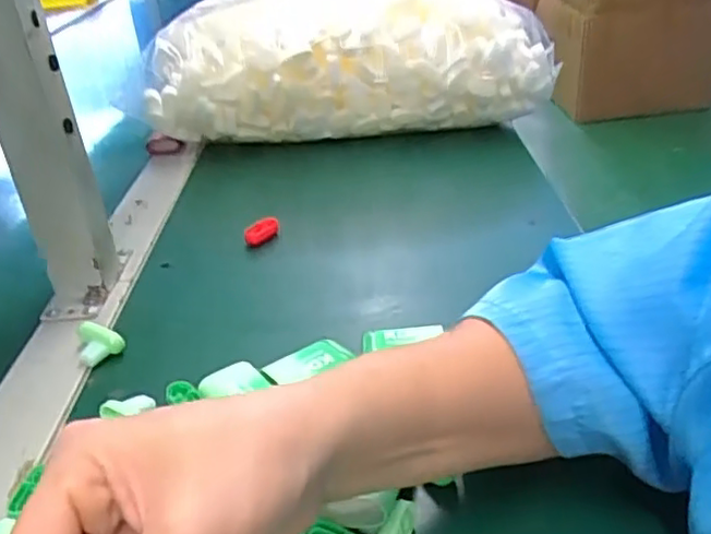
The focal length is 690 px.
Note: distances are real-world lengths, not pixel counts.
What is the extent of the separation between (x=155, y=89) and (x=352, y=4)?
0.929ft

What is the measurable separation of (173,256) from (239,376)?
0.192m

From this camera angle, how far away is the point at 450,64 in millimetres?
702

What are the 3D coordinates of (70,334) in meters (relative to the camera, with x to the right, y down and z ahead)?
(-0.189, 0.045, 0.459)

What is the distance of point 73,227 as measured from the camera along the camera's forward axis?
0.474 m

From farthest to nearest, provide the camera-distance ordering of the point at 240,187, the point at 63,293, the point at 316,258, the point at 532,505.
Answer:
1. the point at 240,187
2. the point at 316,258
3. the point at 63,293
4. the point at 532,505

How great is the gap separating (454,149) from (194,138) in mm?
277

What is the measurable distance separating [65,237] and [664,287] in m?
0.380

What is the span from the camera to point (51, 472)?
0.663ft

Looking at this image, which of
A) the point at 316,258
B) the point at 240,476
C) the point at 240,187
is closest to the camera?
the point at 240,476

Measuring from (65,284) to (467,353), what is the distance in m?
0.328

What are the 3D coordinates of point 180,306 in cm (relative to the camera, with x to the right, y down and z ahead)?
(-12.4, 2.8, 49.0)

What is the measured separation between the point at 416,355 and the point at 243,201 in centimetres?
38.5

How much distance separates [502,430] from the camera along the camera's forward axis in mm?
288

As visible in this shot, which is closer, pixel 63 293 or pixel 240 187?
pixel 63 293

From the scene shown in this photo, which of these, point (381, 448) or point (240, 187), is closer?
point (381, 448)

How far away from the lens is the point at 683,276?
28.1 cm

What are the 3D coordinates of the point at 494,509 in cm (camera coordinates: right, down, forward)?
(6.5, 11.3, 31.5)

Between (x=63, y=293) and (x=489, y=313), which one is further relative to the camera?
(x=63, y=293)

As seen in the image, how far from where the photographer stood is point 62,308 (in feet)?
1.595

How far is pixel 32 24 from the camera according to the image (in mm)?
420

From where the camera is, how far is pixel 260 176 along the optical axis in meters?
0.683

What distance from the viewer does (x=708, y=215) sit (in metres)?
0.289
